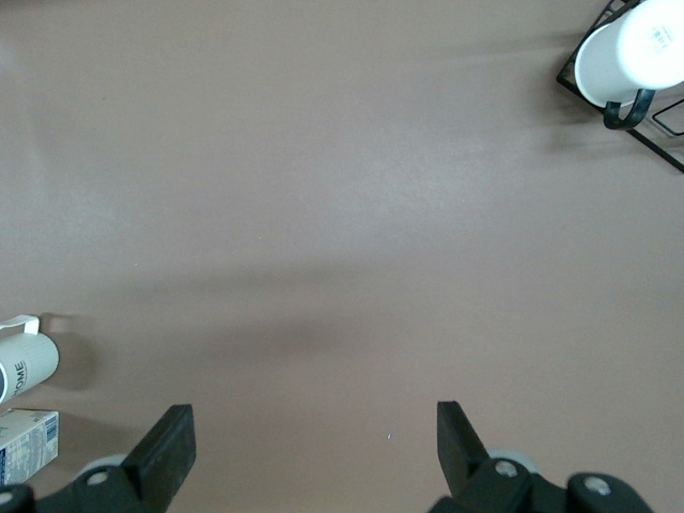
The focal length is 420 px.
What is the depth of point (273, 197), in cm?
57.3
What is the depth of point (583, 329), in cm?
57.9
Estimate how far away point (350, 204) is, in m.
0.571
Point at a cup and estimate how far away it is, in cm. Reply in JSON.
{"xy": [631, 59], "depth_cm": 41.6}
